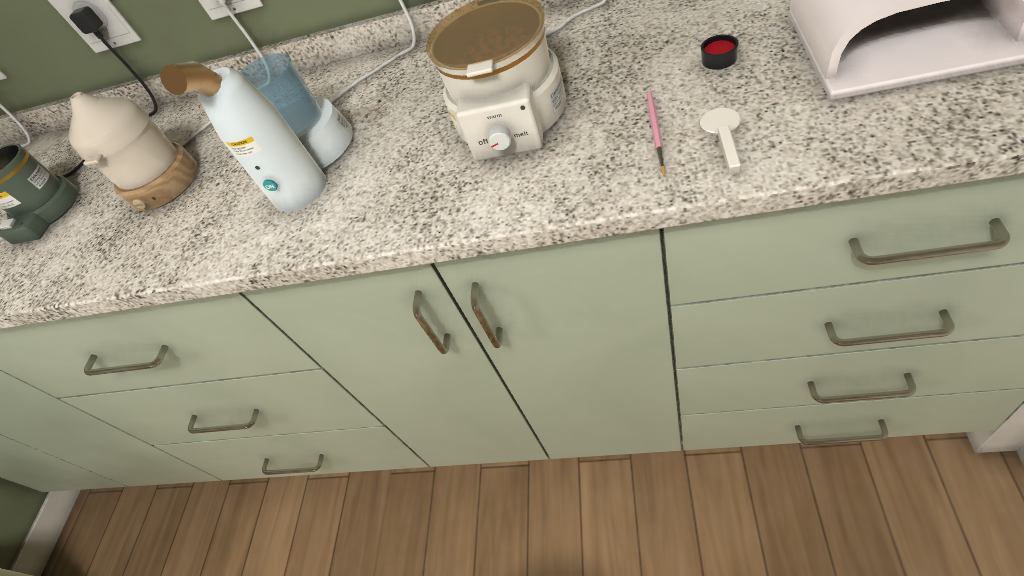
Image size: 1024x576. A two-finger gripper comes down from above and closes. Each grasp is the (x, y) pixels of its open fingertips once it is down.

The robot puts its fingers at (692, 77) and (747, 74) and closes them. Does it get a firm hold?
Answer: No

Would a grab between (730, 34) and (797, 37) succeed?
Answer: No

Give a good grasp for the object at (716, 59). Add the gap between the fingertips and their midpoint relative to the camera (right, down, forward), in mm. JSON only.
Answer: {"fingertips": [[693, 59], [746, 53]], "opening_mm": 63, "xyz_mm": [258, -288, 717]}

